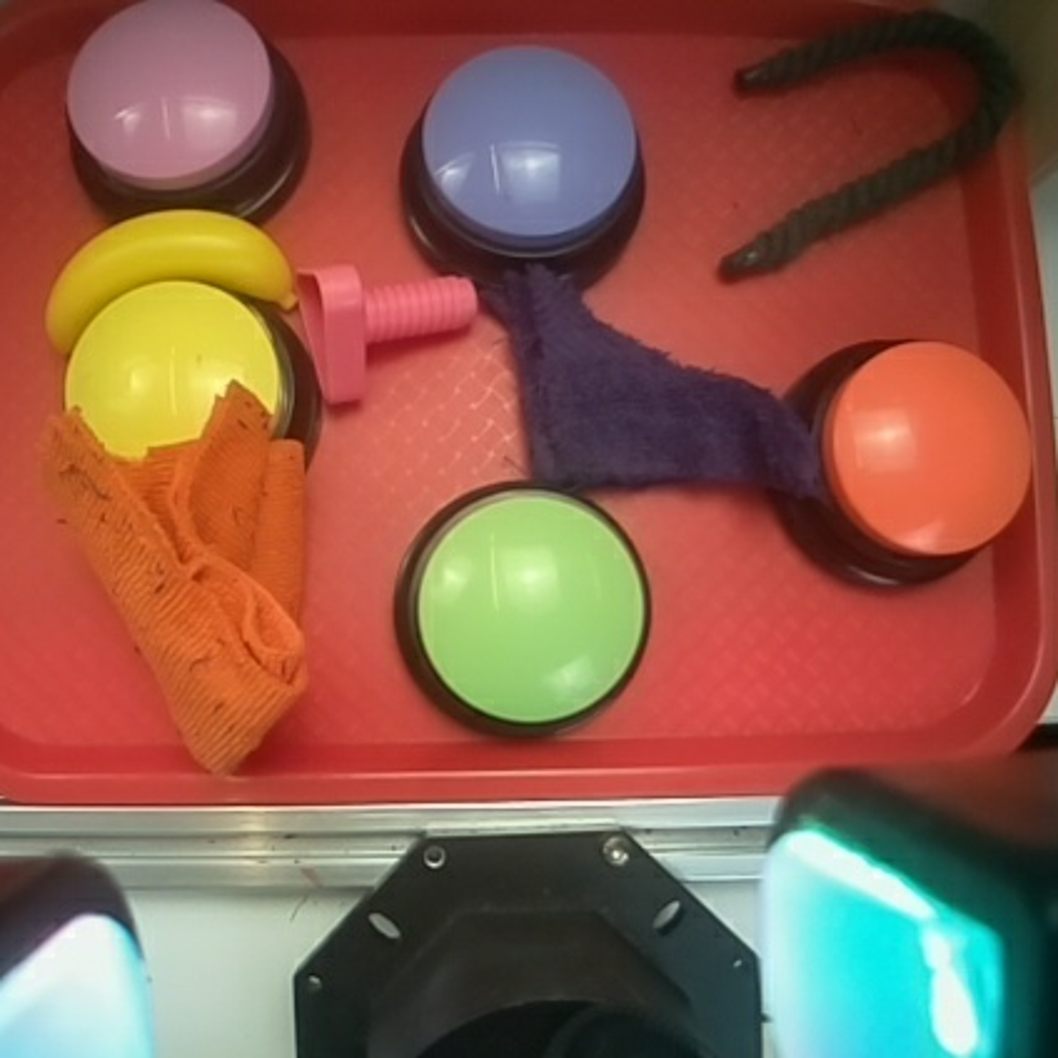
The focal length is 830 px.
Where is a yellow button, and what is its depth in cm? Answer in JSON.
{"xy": [173, 363], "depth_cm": 25.3}
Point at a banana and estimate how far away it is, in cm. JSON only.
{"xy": [173, 250], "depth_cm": 26.5}
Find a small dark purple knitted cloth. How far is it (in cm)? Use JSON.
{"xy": [632, 402], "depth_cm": 27.6}
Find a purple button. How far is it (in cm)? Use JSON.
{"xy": [525, 150], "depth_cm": 26.2}
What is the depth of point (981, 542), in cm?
26.0
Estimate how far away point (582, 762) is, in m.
0.280
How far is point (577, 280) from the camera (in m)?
0.286
